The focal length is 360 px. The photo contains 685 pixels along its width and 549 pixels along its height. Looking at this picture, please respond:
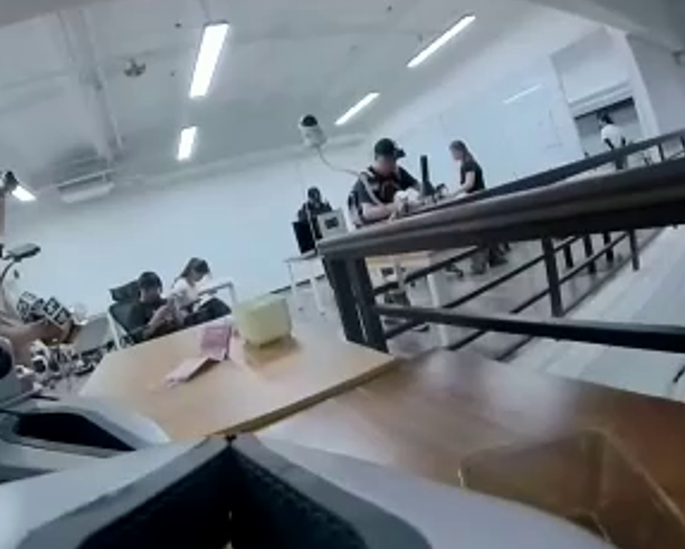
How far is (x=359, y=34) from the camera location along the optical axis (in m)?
4.184

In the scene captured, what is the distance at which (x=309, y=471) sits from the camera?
8.5 centimetres

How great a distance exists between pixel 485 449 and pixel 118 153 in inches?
234.92

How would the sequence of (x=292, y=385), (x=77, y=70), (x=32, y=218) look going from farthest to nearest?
1. (x=32, y=218)
2. (x=77, y=70)
3. (x=292, y=385)

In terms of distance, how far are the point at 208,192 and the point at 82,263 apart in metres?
2.300

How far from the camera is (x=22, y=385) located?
13.9cm

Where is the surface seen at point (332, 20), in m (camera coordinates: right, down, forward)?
(0.038, -2.911, 3.716)

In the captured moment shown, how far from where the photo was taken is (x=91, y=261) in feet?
14.921

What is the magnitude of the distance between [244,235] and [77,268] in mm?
2685

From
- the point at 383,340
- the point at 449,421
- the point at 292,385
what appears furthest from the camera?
the point at 383,340

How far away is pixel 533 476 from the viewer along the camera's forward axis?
0.294 meters

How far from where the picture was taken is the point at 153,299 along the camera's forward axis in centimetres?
272.3

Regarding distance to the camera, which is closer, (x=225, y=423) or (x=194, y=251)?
(x=225, y=423)

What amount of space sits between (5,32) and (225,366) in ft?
11.040

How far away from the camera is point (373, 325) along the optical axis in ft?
4.014

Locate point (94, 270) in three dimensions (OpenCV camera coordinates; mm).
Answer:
(-3681, -44, 4551)

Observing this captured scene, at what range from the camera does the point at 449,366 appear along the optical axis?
2.352ft

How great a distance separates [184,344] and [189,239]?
4145 millimetres

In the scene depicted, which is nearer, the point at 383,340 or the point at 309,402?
the point at 309,402

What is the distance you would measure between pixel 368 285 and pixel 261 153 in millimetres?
4986

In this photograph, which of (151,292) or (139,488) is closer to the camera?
(139,488)

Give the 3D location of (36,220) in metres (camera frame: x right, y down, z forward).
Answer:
(-4.688, -0.861, 4.265)

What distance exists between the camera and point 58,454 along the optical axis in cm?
9.6
